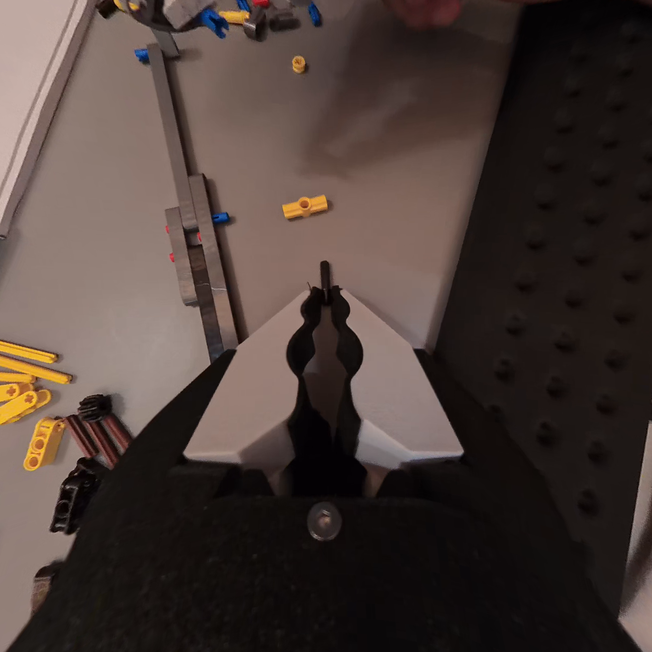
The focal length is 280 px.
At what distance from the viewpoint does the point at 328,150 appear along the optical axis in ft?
0.535

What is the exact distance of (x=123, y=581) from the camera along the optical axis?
4.3 centimetres

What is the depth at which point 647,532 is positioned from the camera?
131mm

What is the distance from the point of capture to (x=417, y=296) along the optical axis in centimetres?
15.2

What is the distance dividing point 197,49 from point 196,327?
6.73 inches

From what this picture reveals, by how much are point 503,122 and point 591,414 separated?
0.514 ft

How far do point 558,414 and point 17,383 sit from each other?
258 millimetres

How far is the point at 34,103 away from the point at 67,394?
16.7cm

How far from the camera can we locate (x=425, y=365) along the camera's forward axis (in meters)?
0.090

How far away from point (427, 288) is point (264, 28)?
18.9 cm

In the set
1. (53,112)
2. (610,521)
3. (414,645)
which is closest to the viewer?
(414,645)

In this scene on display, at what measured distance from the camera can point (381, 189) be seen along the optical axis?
16.0cm

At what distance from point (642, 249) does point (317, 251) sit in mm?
158

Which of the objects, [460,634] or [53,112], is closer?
[460,634]

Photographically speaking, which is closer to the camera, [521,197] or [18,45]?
[521,197]

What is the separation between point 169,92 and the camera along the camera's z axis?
16.1cm

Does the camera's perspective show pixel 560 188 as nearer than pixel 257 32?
Yes

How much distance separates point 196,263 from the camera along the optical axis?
0.150 meters

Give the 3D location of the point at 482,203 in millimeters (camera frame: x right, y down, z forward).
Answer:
(83, -65, 148)

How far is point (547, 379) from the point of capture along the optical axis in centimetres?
12.6

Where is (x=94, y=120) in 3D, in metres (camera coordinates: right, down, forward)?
(-0.136, -0.121, 0.166)

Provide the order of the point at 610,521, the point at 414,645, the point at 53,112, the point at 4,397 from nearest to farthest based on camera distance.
1. the point at 414,645
2. the point at 610,521
3. the point at 4,397
4. the point at 53,112

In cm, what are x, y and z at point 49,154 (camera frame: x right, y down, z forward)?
(-15.9, -9.9, 16.3)
